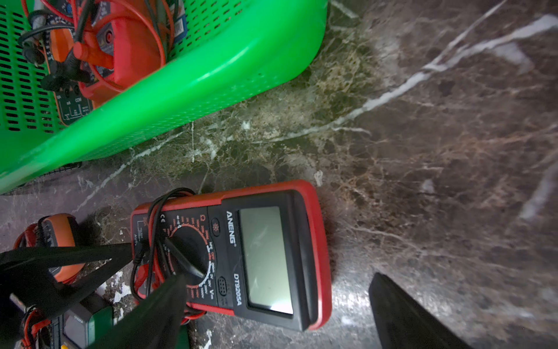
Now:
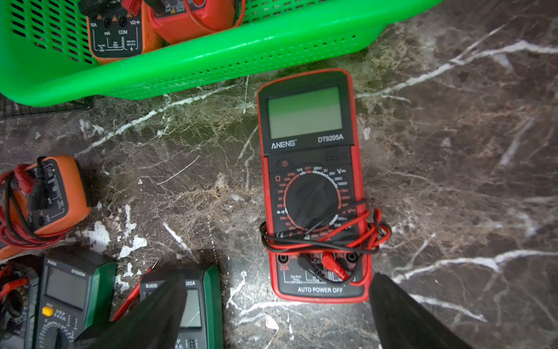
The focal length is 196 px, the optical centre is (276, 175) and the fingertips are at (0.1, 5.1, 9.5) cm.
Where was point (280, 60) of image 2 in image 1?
[201, 109]
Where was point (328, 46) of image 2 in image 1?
[239, 88]
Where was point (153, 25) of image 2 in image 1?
[86, 94]
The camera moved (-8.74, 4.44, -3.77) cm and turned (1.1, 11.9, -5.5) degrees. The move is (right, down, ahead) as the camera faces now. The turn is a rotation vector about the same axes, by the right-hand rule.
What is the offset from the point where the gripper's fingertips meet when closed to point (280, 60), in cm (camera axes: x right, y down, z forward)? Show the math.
Same point in image 1: (201, 109)
Lens distortion: small
Without the rotation = (201, 109) rotated by (-1.1, -11.9, 5.5) degrees = (158, 97)
Disparity in x = 158 - 280 = -122 px
Pixels from centre = 158 - 276 = -118 px
Depth = (focal length · move right - pixels from centre · move ahead) / disparity = (196 · (-8.74) - (-118) · (-3.77)) / (-122) = (-1713.04 - 444.86) / (-122) = -2157.9 / (-122) = 17.7 cm
Right of the camera ≈ 0.3 cm
Down from the camera ≈ -9.7 cm
From the fingertips = (right, down, depth) - fingertips = (0.3, -9.7, 17.7) - (0.1, 5.1, 9.5) = (0.2, -14.8, 8.2) cm
Between the fingers? no
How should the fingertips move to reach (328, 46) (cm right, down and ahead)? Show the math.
Same point in image 1: (239, 88)
Lens distortion: small
Without the rotation = (239, 88) rotated by (-1.1, -11.9, 5.5) degrees = (204, 82)
Disparity in x = 204 - 328 = -124 px
Pixels from centre = 204 - 276 = -72 px
Depth = (focal length · move right - pixels from centre · move ahead) / disparity = (196 · (-8.74) - (-72) · (-3.77)) / (-124) = (-1713.04 - 271.44) / (-124) = -1984.48 / (-124) = 16.0 cm
Right of the camera ≈ 4.2 cm
Down from the camera ≈ -9.8 cm
From the fingertips = (right, down, depth) - fingertips = (4.2, -9.8, 16.0) - (0.1, 5.1, 9.5) = (4.1, -14.9, 6.5) cm
Between the fingers? no
